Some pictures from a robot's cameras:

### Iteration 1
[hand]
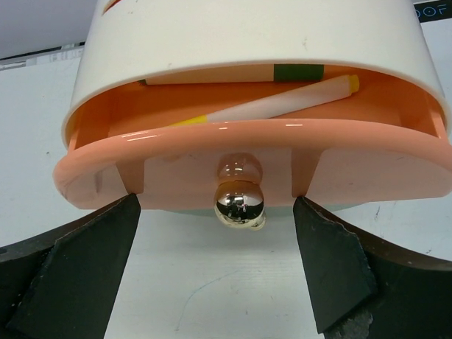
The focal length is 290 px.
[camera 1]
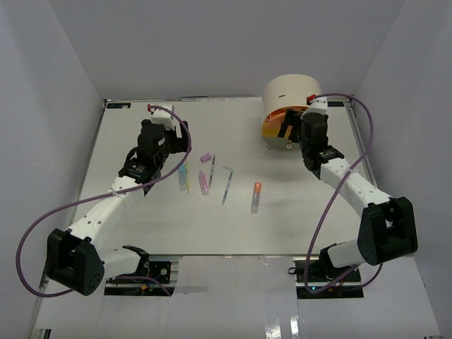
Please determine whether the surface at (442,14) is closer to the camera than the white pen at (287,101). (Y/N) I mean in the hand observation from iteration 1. N
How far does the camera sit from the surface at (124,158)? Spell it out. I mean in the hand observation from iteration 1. eleven centimetres

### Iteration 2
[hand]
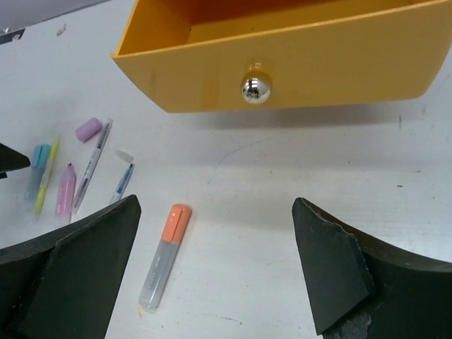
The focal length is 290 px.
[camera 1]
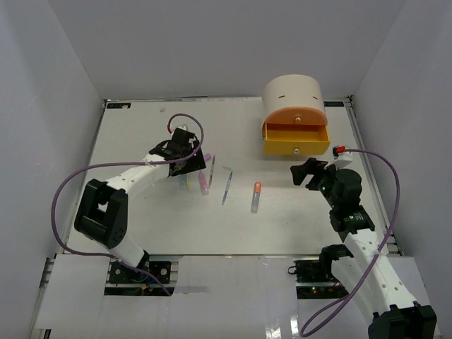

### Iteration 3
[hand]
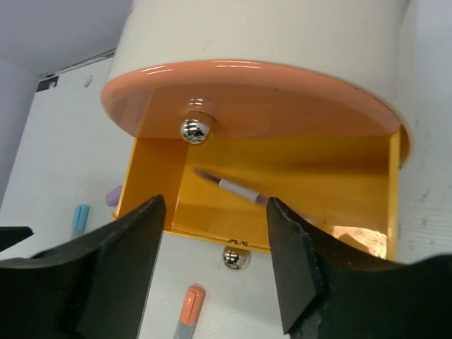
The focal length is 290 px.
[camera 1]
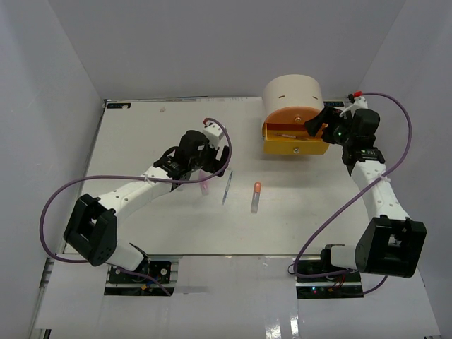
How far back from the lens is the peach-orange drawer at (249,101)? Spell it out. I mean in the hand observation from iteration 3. fifteen centimetres
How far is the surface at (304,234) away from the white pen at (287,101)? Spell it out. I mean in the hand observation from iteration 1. seven centimetres
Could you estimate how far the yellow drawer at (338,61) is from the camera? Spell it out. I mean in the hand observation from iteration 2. eighteen centimetres
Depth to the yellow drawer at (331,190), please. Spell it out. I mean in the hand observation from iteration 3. twenty-four centimetres
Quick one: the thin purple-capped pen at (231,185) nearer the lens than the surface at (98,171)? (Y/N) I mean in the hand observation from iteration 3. Y
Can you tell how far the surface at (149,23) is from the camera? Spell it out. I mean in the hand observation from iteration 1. twelve centimetres
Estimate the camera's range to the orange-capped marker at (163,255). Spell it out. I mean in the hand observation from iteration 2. thirty-three centimetres
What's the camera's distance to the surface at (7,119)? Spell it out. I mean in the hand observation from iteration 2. fifty-nine centimetres
